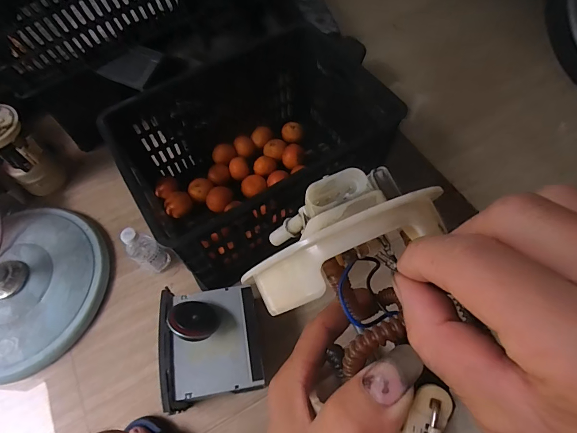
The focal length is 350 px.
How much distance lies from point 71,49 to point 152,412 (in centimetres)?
75.1

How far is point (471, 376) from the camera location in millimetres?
124

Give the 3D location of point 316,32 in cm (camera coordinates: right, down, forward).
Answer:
(5.6, -37.7, 72.8)

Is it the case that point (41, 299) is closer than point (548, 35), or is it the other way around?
point (41, 299)

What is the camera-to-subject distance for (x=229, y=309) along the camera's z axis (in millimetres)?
649

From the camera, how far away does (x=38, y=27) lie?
2.186 ft

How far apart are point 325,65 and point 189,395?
698mm

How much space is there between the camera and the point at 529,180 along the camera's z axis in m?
0.871

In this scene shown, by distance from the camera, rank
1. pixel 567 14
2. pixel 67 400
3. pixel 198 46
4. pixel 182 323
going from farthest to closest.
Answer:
pixel 567 14
pixel 198 46
pixel 67 400
pixel 182 323

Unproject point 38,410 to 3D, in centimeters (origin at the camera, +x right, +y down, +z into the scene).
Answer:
(-49.2, 38.1, 67.3)

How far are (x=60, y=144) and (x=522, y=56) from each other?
1.277 m

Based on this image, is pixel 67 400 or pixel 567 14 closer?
pixel 67 400

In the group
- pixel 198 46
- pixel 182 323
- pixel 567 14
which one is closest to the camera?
pixel 182 323

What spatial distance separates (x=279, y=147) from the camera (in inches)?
33.77

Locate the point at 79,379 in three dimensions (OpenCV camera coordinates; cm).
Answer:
(-42.7, 33.3, 70.2)

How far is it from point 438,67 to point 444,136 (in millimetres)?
217

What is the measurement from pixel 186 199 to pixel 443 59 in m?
0.820

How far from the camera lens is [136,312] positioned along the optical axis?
751 mm

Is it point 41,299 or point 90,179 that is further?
point 90,179

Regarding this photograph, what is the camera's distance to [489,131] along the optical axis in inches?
37.63

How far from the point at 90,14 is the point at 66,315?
0.616 meters

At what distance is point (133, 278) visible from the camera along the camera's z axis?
787 millimetres

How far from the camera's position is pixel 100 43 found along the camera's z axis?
0.736 meters
